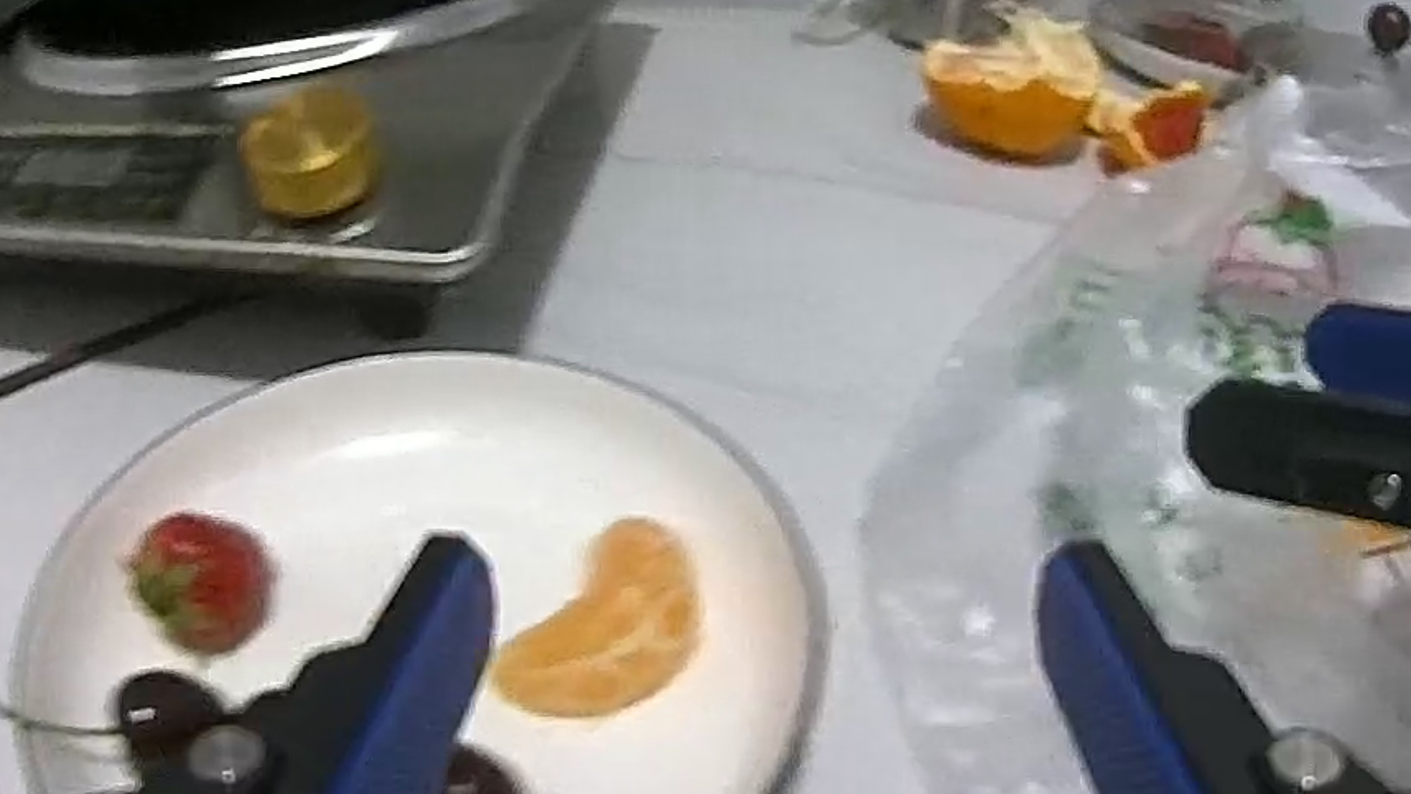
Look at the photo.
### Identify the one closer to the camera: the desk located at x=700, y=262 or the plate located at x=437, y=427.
the plate

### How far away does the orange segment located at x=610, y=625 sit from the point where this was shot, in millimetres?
~207 millimetres

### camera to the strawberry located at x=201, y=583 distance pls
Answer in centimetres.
~20.0 centimetres

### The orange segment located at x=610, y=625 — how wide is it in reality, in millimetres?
~29 millimetres

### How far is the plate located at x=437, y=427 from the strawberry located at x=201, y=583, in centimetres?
~8.6 centimetres

